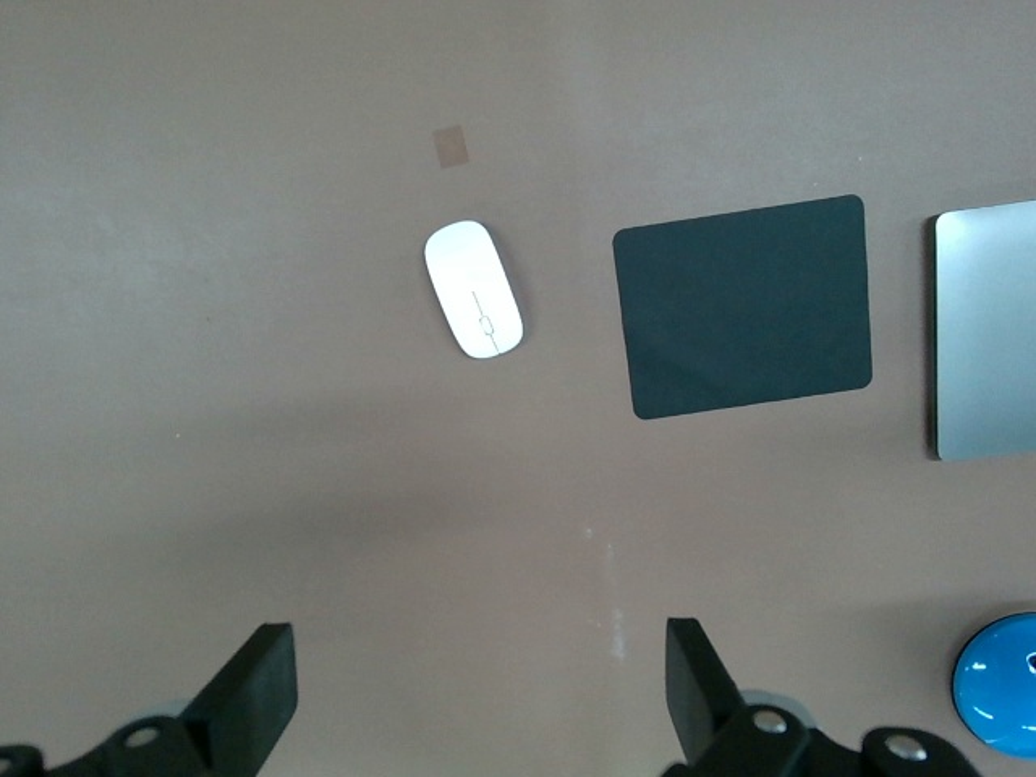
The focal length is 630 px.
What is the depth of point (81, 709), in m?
0.61
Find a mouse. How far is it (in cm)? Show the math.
Pixel: (470, 279)
Edges: (450, 226), (497, 355)
Apparent size = sqrt((497 - 450)^2 + (355 - 226)^2) = 137 px
Actual size ≈ 11.2 cm
Depth = focal length * actual size / apparent size = 630 * 11.2 / 137 = 51.5 cm
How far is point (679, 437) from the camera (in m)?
0.55
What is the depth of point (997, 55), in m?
0.49
